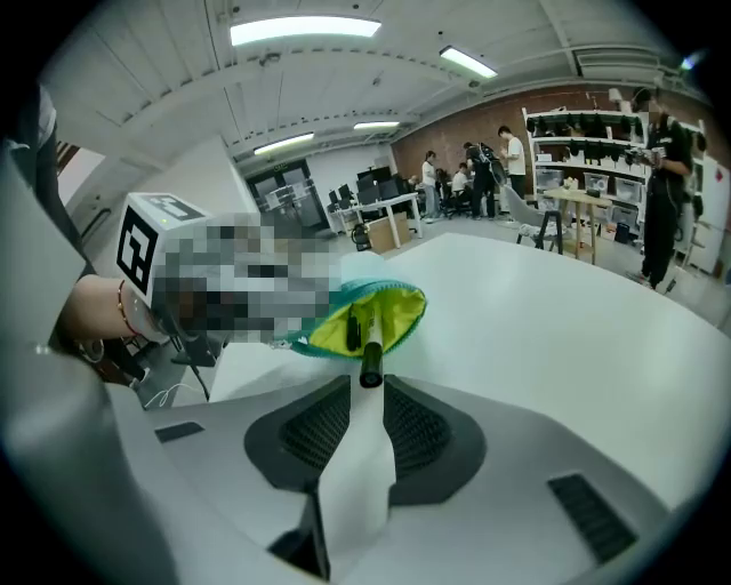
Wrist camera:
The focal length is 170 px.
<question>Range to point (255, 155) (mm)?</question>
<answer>2871 mm.</answer>
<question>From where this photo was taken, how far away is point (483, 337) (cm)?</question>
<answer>15.9 cm.</answer>
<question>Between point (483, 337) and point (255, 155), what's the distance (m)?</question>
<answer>4.880 m.</answer>
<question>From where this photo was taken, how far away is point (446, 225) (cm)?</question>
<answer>312.5 cm.</answer>
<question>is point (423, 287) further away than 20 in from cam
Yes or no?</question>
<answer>No.</answer>
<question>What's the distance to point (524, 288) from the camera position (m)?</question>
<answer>0.191 m.</answer>
